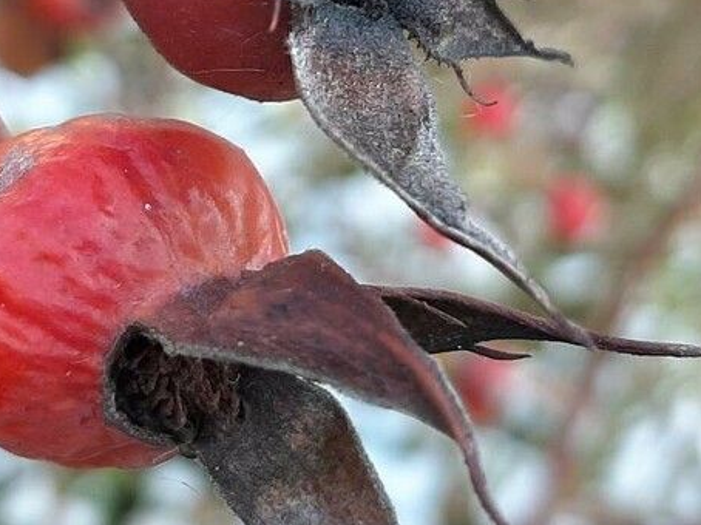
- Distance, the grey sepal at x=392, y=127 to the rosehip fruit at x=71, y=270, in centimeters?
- Roughly 1.8 centimeters.
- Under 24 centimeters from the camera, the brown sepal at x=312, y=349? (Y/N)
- Y
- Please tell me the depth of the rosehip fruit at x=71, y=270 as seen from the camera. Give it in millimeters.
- About 109 millimeters from the camera.
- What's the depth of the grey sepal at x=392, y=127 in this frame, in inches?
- Around 4.2 inches.
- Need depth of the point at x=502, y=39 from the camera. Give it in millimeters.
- Estimated at 115 millimeters.
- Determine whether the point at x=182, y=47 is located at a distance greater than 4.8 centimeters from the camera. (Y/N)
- Y
